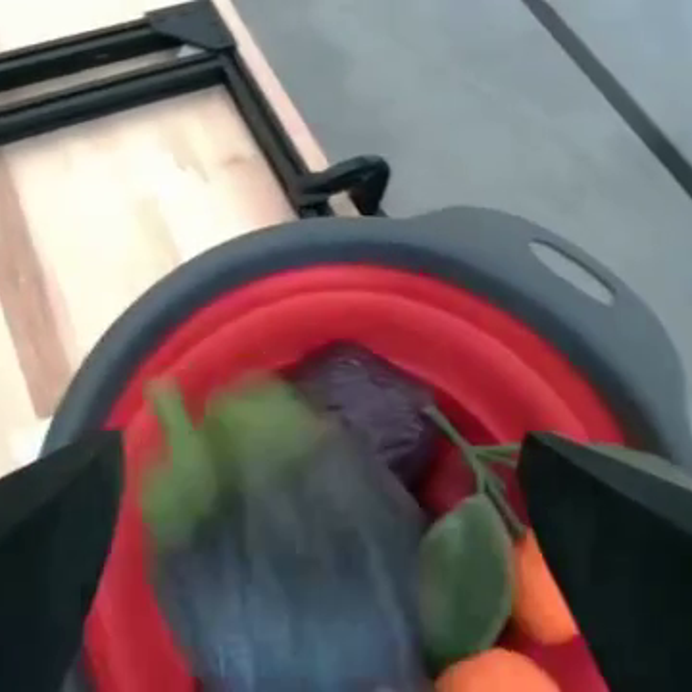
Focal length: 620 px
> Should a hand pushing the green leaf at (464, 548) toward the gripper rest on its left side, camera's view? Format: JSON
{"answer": "no"}
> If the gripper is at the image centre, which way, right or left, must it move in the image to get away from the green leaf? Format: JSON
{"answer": "left"}
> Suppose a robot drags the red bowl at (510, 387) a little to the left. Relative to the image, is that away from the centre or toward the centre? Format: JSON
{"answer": "toward the centre"}
